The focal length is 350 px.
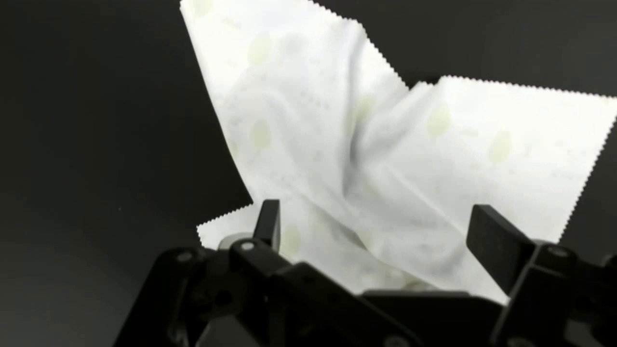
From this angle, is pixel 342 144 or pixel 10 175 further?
pixel 10 175

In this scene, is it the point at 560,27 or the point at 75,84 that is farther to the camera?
the point at 75,84

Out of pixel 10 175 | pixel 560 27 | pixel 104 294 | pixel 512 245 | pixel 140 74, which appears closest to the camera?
pixel 512 245

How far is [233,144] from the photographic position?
219 millimetres

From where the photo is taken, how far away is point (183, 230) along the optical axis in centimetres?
24.6

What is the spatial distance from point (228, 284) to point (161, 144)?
14.3 centimetres

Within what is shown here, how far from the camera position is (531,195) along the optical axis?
0.216m

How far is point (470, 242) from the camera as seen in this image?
0.526ft

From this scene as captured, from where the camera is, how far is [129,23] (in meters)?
0.199

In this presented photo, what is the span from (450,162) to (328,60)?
94 millimetres

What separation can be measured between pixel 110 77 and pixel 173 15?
0.180 ft

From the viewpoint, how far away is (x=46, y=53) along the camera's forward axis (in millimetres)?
209

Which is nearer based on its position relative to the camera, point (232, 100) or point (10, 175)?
point (232, 100)

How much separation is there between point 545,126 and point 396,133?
0.083 m

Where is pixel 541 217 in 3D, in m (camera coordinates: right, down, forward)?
(0.144, 0.026, 0.220)

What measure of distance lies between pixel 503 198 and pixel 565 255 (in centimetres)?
11.2

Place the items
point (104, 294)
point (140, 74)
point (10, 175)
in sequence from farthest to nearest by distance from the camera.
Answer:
point (104, 294), point (10, 175), point (140, 74)

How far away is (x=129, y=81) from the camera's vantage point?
0.693 ft

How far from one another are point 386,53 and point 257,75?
0.074 meters

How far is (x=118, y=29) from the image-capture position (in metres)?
0.201

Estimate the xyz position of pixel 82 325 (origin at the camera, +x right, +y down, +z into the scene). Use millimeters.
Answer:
(-184, 122, 287)

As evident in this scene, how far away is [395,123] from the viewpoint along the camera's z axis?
0.206m

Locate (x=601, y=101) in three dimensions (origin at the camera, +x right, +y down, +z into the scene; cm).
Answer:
(15.9, -4.0, 19.3)
